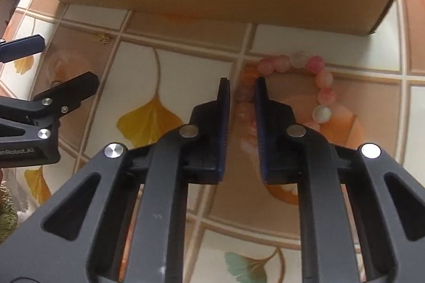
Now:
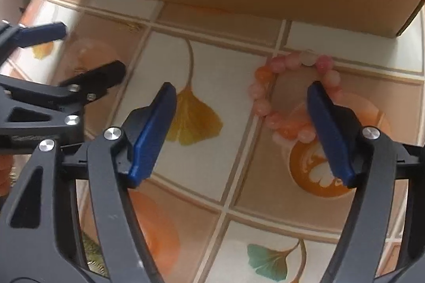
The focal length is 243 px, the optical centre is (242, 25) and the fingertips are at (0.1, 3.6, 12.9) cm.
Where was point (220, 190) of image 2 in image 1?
[193, 199]
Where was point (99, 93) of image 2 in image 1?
[72, 106]
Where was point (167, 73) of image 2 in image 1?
[136, 83]
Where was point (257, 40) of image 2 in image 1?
[222, 46]
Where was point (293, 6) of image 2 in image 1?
[258, 9]
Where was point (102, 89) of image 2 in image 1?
[77, 101]
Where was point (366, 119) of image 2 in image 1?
[337, 123]
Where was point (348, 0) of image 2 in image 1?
out of view
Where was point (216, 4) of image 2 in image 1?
[181, 10]
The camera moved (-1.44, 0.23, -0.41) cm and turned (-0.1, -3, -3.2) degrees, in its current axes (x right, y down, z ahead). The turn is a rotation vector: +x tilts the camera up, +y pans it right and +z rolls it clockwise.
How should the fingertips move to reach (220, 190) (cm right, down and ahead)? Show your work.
Match in image 1: (193, 199)
Lens distortion: too large to triangulate
Depth by eye ≈ 11.0 cm
Right of the camera ≈ -1.2 cm
Down from the camera ≈ 9.0 cm
From the fingertips = (right, down, depth) - fingertips = (-1.2, 9.0, 11.0) - (0.1, 3.6, 12.9) = (-1.3, 5.4, -1.9) cm
If I closed now, would that point be between the fingertips? no
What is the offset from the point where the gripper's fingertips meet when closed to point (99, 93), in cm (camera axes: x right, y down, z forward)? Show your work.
Match in image 1: (72, 106)
Lens distortion: too large to triangulate
Depth by eye ≈ 12.8 cm
Right of the camera ≈ -8.9 cm
Down from the camera ≈ 4.2 cm
From the fingertips = (right, down, depth) - fingertips = (-8.9, 4.2, 12.8) - (0.1, 3.6, 12.9) = (-9.0, 0.6, -0.1) cm
If I closed now, would that point be between the fingertips? no
